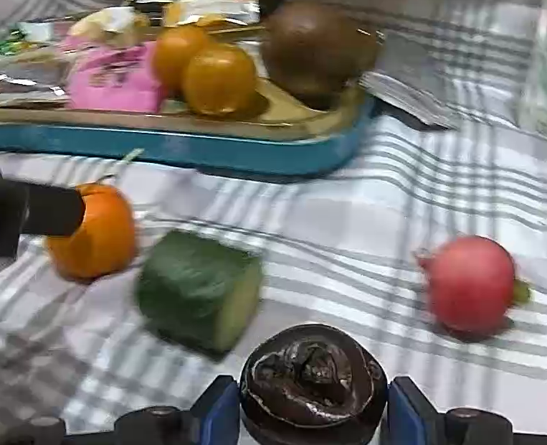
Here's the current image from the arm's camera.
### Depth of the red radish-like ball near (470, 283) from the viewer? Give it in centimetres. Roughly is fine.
18 cm.

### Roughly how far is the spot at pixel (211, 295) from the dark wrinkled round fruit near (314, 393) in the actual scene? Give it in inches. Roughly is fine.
2 in.

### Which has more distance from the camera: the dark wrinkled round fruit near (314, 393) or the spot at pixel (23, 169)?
The spot at pixel (23, 169).

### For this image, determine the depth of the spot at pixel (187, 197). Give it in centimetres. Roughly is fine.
26 cm.

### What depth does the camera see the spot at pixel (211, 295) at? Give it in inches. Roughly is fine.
7 in.

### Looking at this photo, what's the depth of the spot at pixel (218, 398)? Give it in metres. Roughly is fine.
0.12 m.

